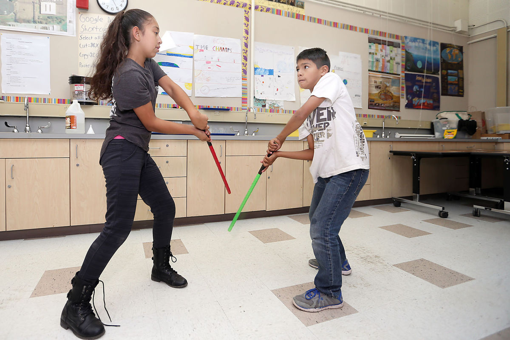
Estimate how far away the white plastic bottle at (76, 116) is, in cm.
253.1
